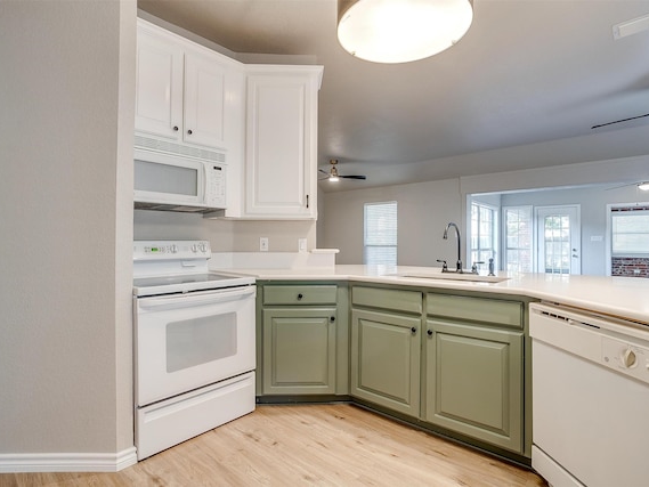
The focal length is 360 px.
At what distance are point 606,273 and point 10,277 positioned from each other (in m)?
8.42

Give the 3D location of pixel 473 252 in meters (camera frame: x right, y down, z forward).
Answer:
(2.81, 0.17, 6.77)

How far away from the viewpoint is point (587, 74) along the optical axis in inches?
123

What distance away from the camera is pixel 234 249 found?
278cm

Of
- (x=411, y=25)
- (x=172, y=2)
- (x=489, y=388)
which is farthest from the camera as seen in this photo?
(x=172, y=2)

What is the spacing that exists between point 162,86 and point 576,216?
7.76 m

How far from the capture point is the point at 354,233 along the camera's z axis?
789 centimetres

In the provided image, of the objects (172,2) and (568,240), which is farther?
(568,240)

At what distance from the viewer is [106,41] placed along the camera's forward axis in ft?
5.51

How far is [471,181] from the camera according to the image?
6.10 meters

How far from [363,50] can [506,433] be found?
1.90m

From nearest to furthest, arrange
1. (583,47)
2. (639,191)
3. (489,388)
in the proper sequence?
(489,388), (583,47), (639,191)

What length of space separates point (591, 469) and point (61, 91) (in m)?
2.71

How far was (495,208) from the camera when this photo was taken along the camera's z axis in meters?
7.75

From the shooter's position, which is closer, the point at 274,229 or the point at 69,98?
the point at 69,98

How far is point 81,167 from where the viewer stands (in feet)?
5.46

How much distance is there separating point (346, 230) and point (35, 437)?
6.76 metres

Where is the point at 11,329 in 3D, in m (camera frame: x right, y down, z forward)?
(-1.43, 0.39, 1.60)

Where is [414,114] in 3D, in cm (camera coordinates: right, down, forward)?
(102, -147, 408)

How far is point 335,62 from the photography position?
290cm

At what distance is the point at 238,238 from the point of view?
2.79m

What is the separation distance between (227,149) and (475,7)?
6.00ft

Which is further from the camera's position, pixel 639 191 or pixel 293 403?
pixel 639 191
